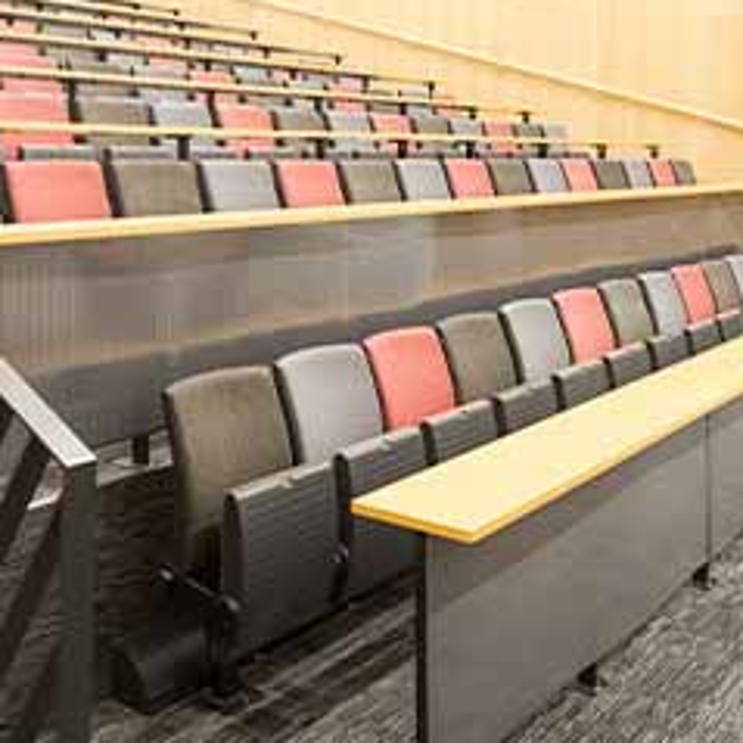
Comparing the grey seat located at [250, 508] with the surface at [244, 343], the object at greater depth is the surface at [244, 343].
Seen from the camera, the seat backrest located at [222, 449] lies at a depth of 13.9 feet.
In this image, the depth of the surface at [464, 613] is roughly 12.2 feet.
